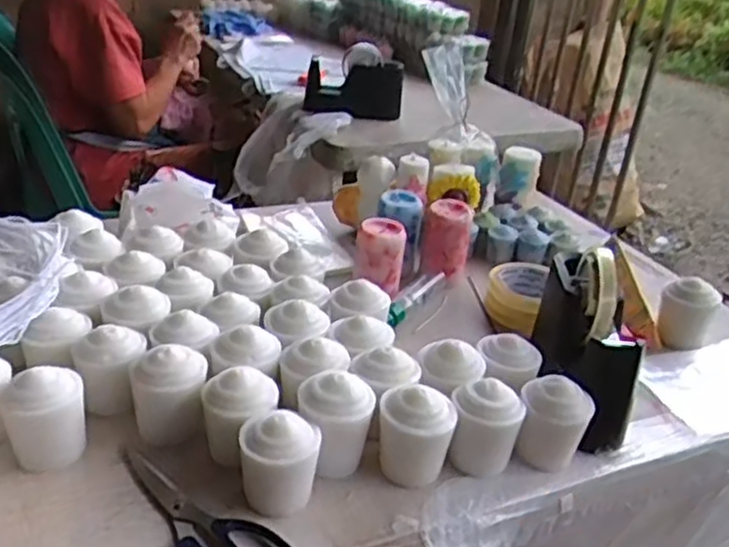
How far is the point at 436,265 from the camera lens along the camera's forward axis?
2.826 ft

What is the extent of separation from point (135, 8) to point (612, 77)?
1551 millimetres

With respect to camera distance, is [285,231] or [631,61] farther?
[631,61]

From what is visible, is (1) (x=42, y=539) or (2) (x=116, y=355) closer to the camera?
(1) (x=42, y=539)

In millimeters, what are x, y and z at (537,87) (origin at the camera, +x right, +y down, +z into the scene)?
(647, -693, 2756)

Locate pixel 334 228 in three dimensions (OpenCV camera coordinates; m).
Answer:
(-0.039, -0.059, 0.973)

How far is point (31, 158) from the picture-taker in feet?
5.090

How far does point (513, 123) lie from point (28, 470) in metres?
1.240

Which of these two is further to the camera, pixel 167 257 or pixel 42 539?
pixel 167 257

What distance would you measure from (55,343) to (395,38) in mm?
1542

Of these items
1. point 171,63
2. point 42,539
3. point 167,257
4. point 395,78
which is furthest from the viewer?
point 171,63

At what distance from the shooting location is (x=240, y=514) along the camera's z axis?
528mm

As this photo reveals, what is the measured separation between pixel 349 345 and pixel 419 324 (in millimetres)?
157

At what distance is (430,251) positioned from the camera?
863 mm

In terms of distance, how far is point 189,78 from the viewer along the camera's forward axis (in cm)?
179.6

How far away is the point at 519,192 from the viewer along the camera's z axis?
1.001 meters

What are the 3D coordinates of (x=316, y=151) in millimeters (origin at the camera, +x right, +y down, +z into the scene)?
(-88, -220, 1338)

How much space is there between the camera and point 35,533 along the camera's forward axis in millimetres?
497

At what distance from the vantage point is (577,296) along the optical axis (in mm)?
669

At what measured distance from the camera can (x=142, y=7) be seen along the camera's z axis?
2.212 m

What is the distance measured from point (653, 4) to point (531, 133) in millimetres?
1091

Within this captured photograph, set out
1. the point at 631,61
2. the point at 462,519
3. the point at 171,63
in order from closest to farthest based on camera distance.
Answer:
the point at 462,519, the point at 171,63, the point at 631,61
